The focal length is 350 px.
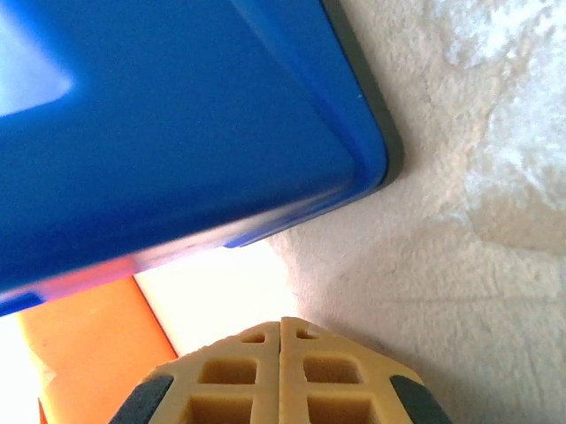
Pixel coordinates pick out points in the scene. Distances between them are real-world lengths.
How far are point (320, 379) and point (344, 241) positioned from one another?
0.030m

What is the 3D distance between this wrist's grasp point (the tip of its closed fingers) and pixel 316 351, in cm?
2.2

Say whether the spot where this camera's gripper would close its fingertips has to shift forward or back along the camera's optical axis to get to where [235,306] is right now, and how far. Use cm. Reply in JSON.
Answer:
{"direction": "forward", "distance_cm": 3.8}

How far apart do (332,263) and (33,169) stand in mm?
63

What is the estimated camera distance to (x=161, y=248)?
44 millimetres

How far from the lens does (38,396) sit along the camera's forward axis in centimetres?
19.6

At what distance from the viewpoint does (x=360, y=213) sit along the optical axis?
0.070m

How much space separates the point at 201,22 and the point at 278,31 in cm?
1.0

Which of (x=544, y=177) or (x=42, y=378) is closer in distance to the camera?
(x=544, y=177)

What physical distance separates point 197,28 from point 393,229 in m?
0.046

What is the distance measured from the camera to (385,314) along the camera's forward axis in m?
0.074

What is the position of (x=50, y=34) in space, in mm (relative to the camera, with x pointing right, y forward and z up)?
(-24, 36, 18)

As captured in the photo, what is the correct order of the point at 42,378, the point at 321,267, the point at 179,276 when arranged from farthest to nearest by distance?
the point at 42,378 > the point at 179,276 > the point at 321,267

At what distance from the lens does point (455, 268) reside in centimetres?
5.8

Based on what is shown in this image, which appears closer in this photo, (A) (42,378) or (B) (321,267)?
(B) (321,267)

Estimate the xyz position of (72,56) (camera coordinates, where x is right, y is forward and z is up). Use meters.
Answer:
(-0.022, 0.037, 0.016)

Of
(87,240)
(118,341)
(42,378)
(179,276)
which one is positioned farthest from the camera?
(118,341)

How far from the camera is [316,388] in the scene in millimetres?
60

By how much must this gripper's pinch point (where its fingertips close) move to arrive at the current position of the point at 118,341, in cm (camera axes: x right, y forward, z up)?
(-10.6, 13.0, -5.1)

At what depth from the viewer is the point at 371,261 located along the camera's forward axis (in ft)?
0.235

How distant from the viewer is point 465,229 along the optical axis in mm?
54

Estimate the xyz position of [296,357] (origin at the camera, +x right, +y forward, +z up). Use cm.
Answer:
(0.3, 7.1, -3.0)

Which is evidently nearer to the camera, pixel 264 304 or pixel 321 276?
pixel 321 276

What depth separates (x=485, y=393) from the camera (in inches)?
2.39

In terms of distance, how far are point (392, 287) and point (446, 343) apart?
1.4cm

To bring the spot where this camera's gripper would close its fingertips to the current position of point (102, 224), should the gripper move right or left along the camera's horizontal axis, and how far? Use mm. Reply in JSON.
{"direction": "left", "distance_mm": 19}
